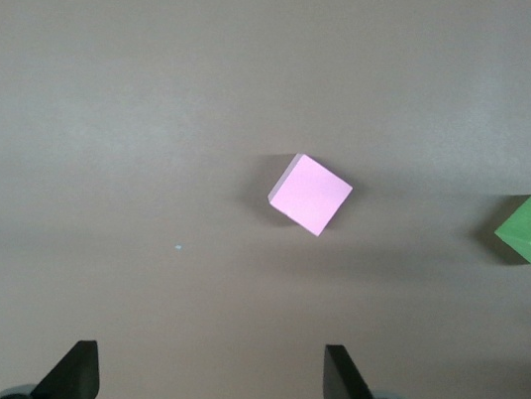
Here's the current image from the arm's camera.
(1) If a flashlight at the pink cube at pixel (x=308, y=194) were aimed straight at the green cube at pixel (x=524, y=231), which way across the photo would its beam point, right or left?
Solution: right
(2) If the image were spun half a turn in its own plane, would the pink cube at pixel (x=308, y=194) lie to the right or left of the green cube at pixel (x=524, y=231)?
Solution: right
